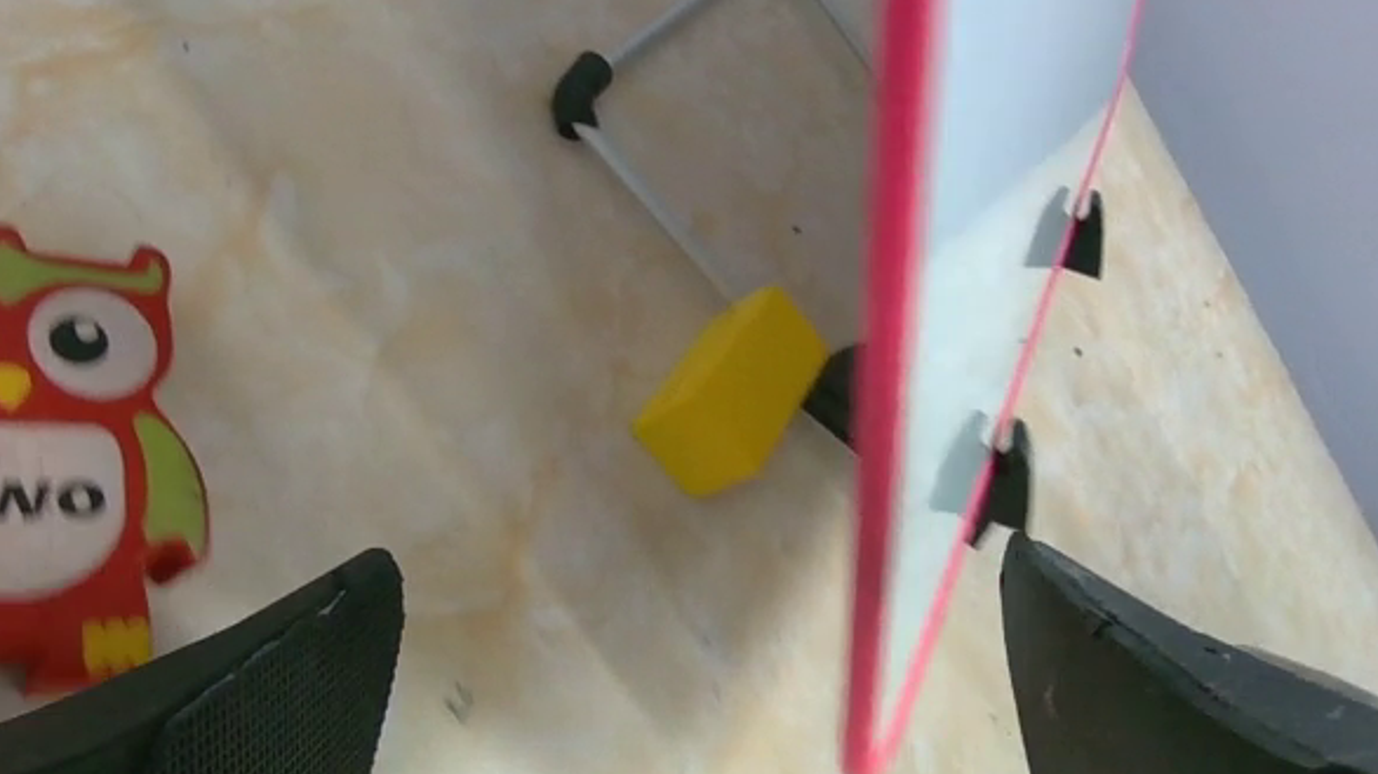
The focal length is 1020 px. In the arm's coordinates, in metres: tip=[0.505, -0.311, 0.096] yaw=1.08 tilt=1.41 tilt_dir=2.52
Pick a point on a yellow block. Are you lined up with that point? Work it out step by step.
Yellow block: pixel (734, 387)
Spot straight below the gripper: (469, 672)
Gap right in the image ≈ 0.049 m
Gap up in the image ≈ 0.072 m
Image right, in the arm's axes = (cos(yaw), sin(yaw)) = (cos(1.08), sin(1.08)) = (0.471, 0.882)
Image up, in the arm's axes = (-sin(yaw), cos(yaw)) = (-0.882, 0.471)
Move = gap right × image right + gap up × image up = 0.049 × (0.471, 0.882) + 0.072 × (-0.882, 0.471) = (-0.040, 0.077) m
New position = tip + move = (0.505, -0.311) + (-0.040, 0.077) = (0.465, -0.234) m
Length of the move = √((-0.040)² + 0.077²) = 0.087 m
Lined up (within 0.02 m)? 0.087 ≥ 0.02, so no
